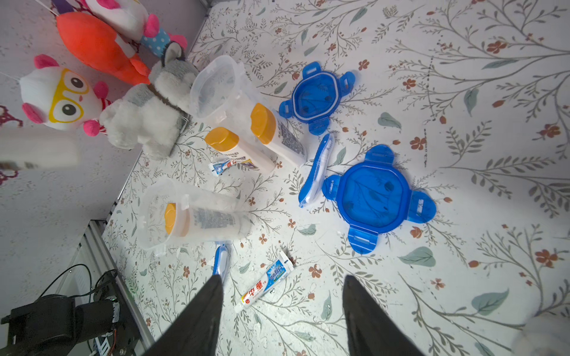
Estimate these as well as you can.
The estimated depth of the toothpaste tube at (276, 273) from the camera is 28.6 cm.
The picture puts the orange-yellow cap at (264, 124) at a depth of 21.8 cm.
Edge to edge, the orange-yellow cap at (264, 124) spans 3.5 cm.
The direct distance between the orange-yellow cap at (264, 124) and the toothpaste tube at (276, 273) works out to 19.7 cm.
